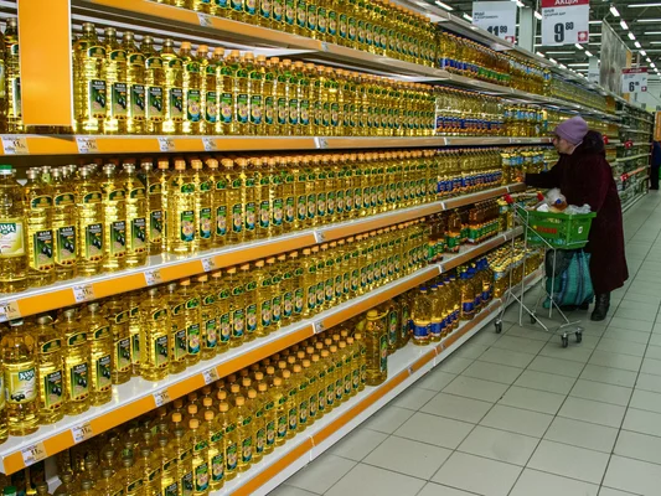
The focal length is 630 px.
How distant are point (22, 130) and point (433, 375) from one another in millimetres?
3492

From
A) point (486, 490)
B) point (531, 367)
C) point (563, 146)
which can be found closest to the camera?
point (486, 490)

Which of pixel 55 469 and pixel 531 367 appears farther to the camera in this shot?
pixel 531 367

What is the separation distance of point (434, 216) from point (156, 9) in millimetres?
3484

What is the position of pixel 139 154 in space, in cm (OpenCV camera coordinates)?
(-90, -44, 297)

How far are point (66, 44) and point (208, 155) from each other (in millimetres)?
1442

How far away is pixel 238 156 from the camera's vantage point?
3.14m

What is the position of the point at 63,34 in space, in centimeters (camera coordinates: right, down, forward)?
(-76, -61, 180)

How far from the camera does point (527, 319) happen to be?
632 centimetres

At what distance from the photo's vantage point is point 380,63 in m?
3.94

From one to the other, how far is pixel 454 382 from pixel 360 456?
53.7 inches

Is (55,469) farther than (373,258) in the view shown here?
No

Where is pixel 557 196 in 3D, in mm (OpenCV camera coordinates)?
(2055, -466, 5674)

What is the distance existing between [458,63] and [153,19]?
3.26m

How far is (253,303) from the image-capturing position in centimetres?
303

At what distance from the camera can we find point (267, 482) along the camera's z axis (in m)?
3.01

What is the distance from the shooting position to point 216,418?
2.80 meters

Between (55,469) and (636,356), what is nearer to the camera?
(55,469)

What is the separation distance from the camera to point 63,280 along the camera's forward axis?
214 centimetres

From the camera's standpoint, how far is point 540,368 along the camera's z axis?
4937 millimetres

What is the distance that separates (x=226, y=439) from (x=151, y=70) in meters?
1.61

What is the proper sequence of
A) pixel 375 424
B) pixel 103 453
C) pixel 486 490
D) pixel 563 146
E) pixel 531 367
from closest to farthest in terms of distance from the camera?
pixel 103 453
pixel 486 490
pixel 375 424
pixel 531 367
pixel 563 146

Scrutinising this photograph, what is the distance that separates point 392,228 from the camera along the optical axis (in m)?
4.32
